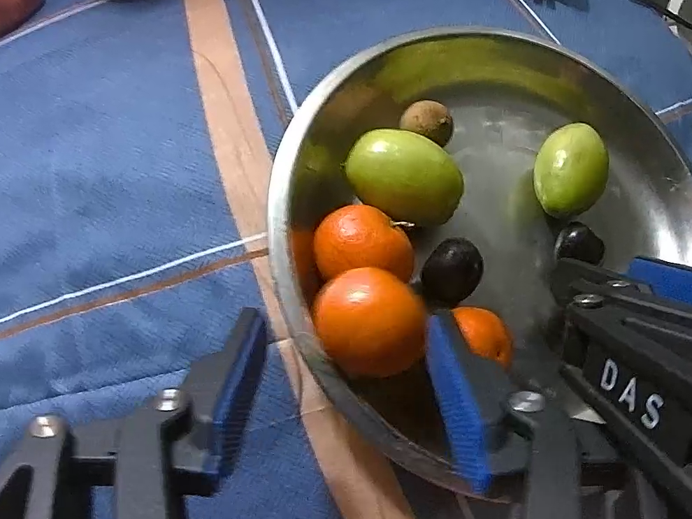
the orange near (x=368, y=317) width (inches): 1.3
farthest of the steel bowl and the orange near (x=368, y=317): steel bowl
